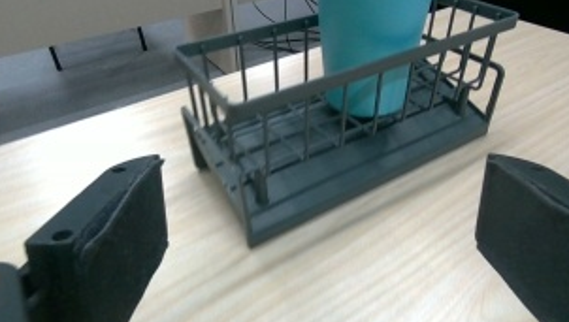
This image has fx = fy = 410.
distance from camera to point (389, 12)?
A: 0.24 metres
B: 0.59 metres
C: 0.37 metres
A

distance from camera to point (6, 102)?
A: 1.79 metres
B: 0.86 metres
A

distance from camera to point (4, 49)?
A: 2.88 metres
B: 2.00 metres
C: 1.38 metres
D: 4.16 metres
C

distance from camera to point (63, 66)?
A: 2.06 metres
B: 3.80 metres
A

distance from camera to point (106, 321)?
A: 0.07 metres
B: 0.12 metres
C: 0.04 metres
A

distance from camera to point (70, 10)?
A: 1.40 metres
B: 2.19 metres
A

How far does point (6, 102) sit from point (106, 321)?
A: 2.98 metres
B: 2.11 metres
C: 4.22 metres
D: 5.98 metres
B

